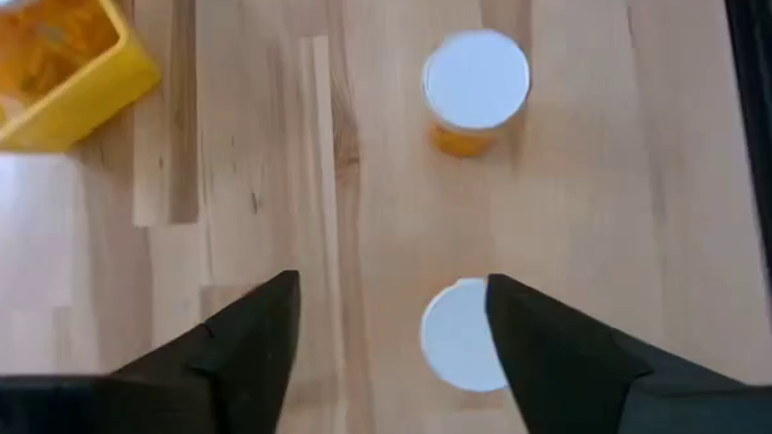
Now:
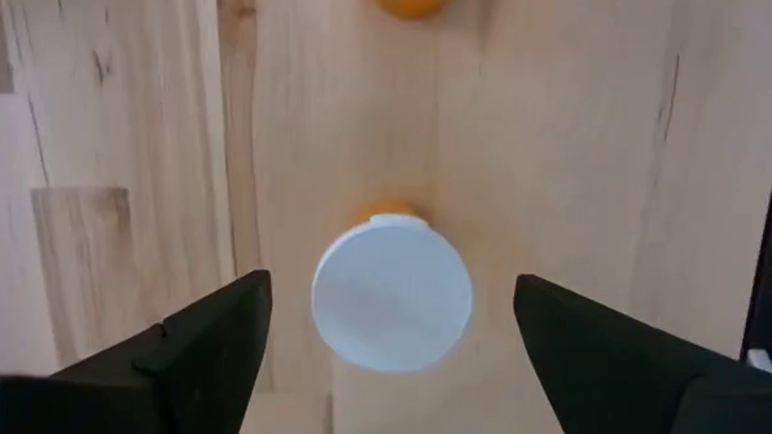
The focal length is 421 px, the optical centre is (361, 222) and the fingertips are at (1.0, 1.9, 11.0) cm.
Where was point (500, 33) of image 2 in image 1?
[527, 164]
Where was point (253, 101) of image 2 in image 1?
[358, 218]
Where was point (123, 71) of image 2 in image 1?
[270, 204]
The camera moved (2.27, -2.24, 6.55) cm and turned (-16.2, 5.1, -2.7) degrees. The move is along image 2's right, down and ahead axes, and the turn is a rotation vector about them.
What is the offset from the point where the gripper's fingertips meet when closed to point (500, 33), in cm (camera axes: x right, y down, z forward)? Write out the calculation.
Same point in image 1: (527, 164)
Lens distortion: small, but there's too little parallax to triangulate reliably
Depth ≈ 16.4 cm
Right of the camera = (x - centre x) · depth / focal length = (500 - 361) · 16.4 / 421 = 5.4 cm
Down from the camera = (y - centre y) · depth / focal length = (33 - 222) · 16.4 / 421 = -7.4 cm
Offset = (right, down, depth) - fingertips = (5.4, -7.4, 16.4) - (1.0, 1.9, 11.0) = (4.4, -9.3, 5.4) cm
Between the fingers? no
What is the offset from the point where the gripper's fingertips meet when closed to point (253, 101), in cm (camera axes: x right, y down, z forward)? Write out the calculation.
Same point in image 1: (358, 218)
Lens distortion: small
Corrected for the turn = (358, 218) rotated by (16.2, -5.1, 2.7) degrees = (322, 94)
Disparity in x = 322 - 253 = 69 px
Pixels from centre = 322 - 361 = -39 px
Depth = (focal length · move right - pixels from centre · move ahead) / disparity = (421 · 2.27 - (-39) · 6.55) / 69 = (955.67 - (-255.45)) / 69 = 1211.12 / 69 = 17.6 cm
Right of the camera = (x - centre x) · depth / focal length = (253 - 361) · 17.6 / 421 = -4.5 cm
Down from the camera = (y - centre y) · depth / focal length = (101 - 222) · 17.6 / 421 = -5.1 cm
Offset = (right, down, depth) - fingertips = (-4.5, -5.1, 17.6) - (1.0, 1.9, 11.0) = (-5.5, -7.0, 6.6) cm
Between the fingers? no
